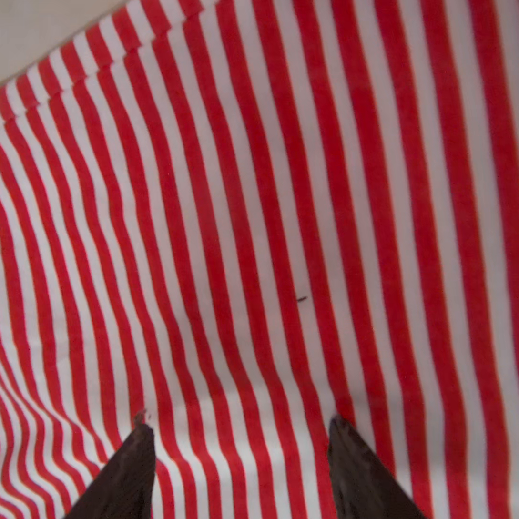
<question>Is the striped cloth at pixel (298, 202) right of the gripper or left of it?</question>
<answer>Right</answer>
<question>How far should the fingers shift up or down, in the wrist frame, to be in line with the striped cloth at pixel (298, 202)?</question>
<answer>6 cm up</answer>
